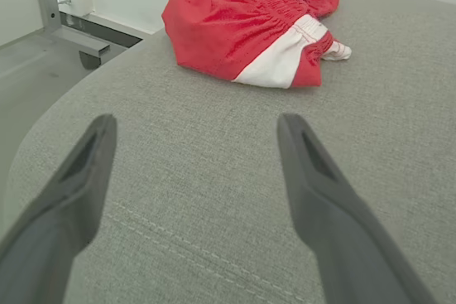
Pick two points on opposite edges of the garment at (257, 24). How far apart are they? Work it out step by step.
Actual span ≈ 12.8 cm
Endpoints: (165, 31), (319, 21)
Span in pixels = sqrt((319 - 165)^2 + (31 - 21)^2) = 154 px
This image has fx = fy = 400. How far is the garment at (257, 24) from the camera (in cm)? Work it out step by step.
Depth = focal length * actual span / span in pixels = 400 * 12.8 / 154 = 33.2 cm
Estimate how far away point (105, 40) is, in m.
1.044
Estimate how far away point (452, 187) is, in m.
0.239
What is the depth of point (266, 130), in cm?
28.1
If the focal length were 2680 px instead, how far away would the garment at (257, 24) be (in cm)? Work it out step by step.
Depth = focal length * actual span / span in pixels = 2680 * 12.8 / 154 = 222.8 cm
